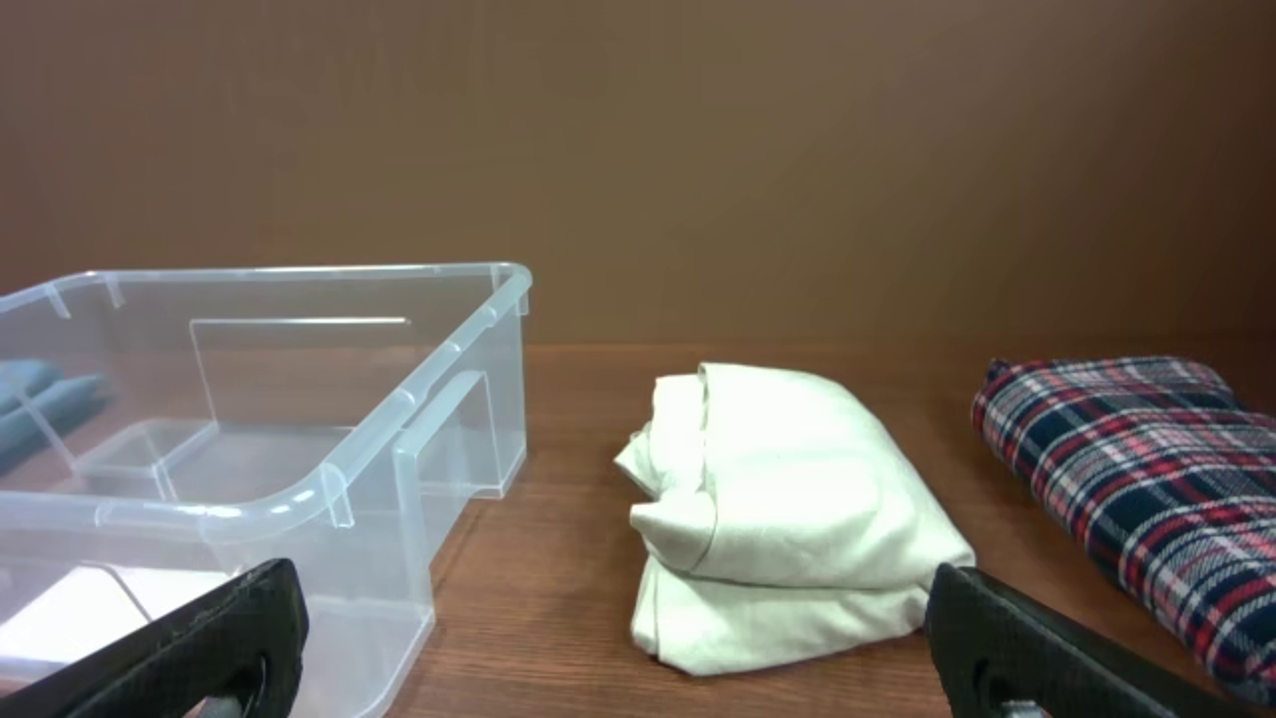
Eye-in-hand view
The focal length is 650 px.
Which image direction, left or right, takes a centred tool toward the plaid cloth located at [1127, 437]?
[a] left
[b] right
[b] right

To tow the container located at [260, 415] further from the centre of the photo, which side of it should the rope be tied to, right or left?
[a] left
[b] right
[a] left

